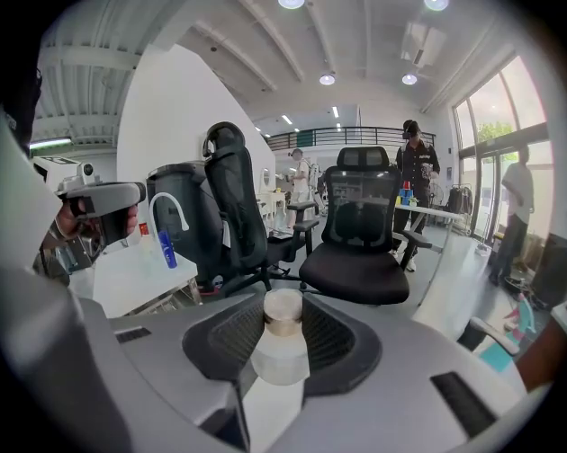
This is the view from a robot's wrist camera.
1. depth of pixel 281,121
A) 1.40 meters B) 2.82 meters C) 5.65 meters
C) 5.65 meters
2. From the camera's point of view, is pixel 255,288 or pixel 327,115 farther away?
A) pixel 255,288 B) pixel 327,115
B) pixel 327,115
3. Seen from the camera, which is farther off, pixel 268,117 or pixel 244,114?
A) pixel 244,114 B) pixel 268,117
B) pixel 268,117
